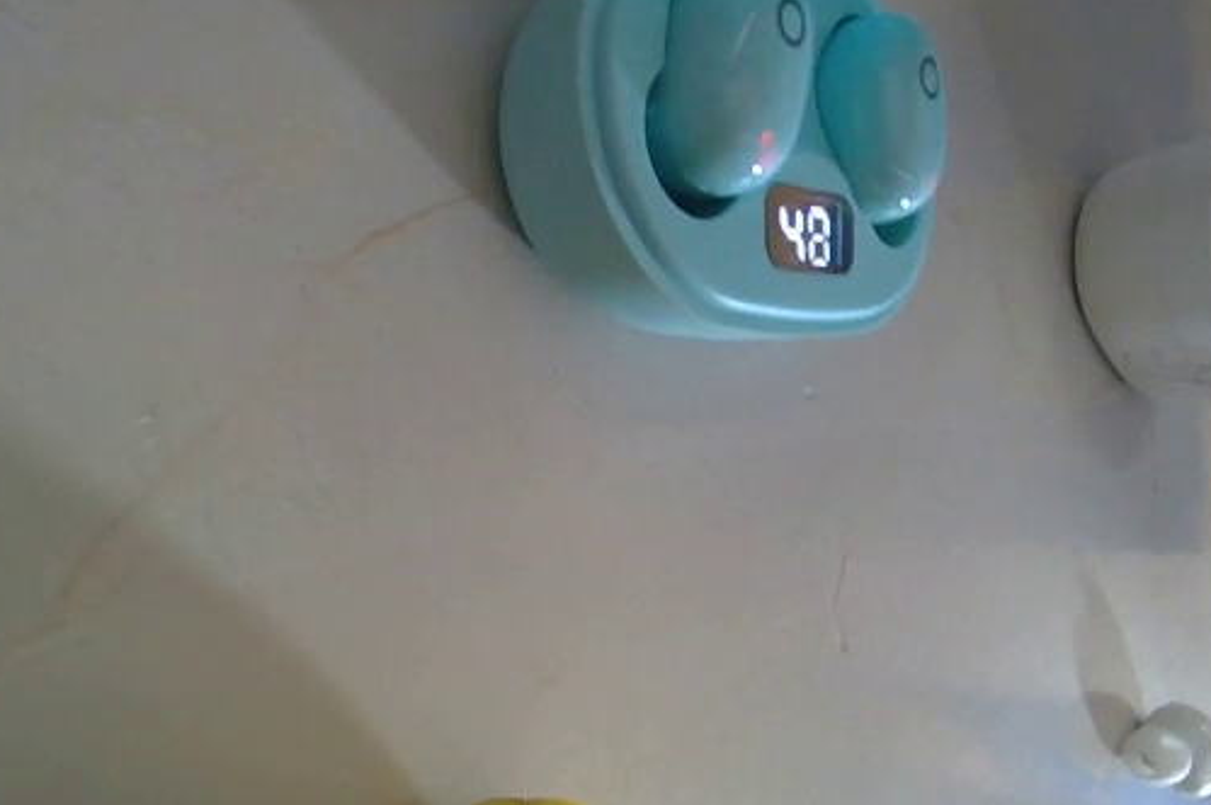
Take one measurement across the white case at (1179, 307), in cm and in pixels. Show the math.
Real size ~ 4.9 cm
Opposite edges: (1179, 146), (1179, 396)
Size in pixels = 396 - 146 = 250 px
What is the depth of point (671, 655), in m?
0.112
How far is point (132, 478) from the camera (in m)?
0.072
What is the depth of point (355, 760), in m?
0.085
